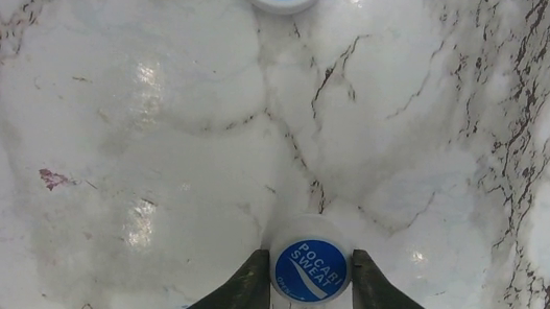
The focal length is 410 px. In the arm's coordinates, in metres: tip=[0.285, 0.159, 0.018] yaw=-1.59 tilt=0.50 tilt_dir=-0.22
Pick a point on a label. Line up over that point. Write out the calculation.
Label: at (310, 268)
Where the gripper would land: (311, 259)
Gap right in the image ≈ -0.001 m
Gap up in the image ≈ 0.003 m
Image right, in the arm's axes = (cos(yaw), sin(yaw)) = (cos(-1.59), sin(-1.59)) = (-0.019, -1.000)
Image up, in the arm's axes = (-sin(yaw), cos(yaw)) = (1.000, -0.019)
Move = gap right × image right + gap up × image up = -0.001 × (-0.019, -1.000) + 0.003 × (1.000, -0.019) = (0.003, 0.001) m
Target = tip + move = (0.285, 0.159) + (0.003, 0.001) = (0.288, 0.160) m
Distance to move = √(0.003² + 0.001²) = 0.003 m
Lined up already (within 0.02 m)? 0.003 < 0.02, so yes
